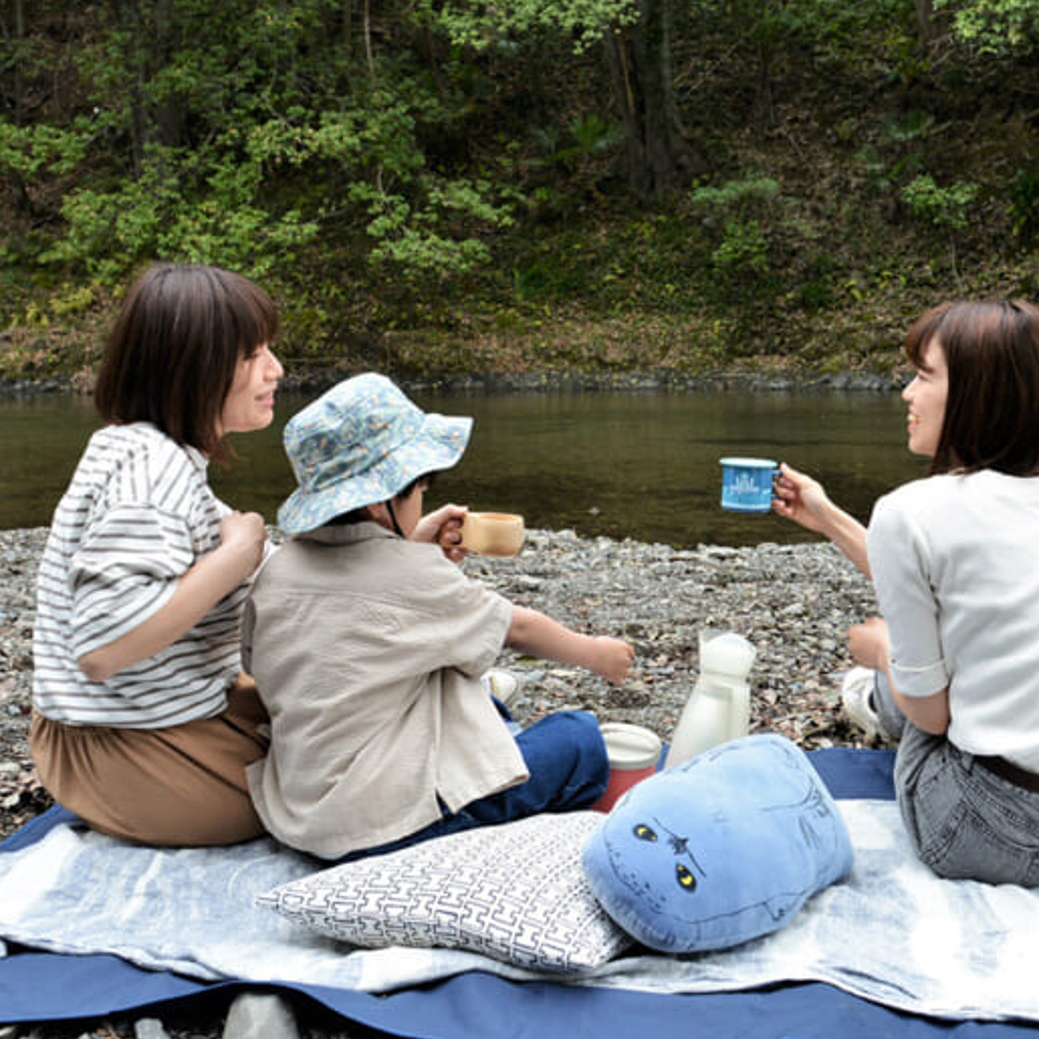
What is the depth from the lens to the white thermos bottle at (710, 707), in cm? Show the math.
Edge pixels: (712, 631), (673, 767)
Actual size parallel to the image plane: about 34.4 cm
Size in the image = sqrt((712 - 673)^2 + (767 - 631)^2) = 141 px
Focal length: about 1340 px
Distance from the camera = focal length * actual size / size in the image = 1340 * 34.4 / 141 = 326.9 cm
